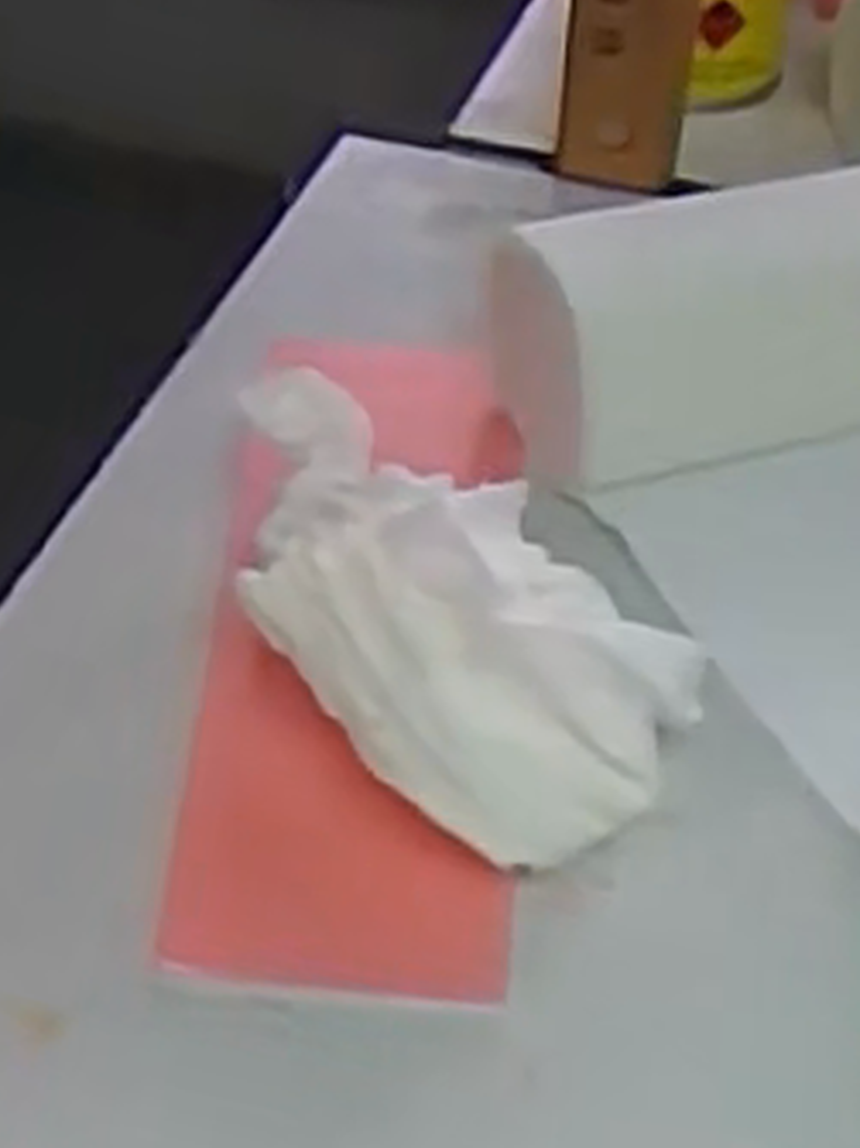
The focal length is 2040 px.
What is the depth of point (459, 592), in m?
0.269
